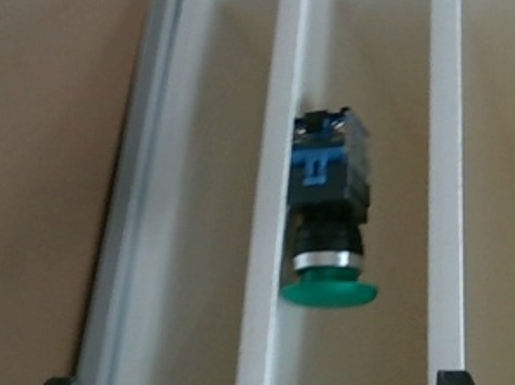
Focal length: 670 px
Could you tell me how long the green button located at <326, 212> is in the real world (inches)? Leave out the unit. 3.2
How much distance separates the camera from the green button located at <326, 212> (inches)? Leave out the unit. 10.7
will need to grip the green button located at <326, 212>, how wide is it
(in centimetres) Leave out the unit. 3.4
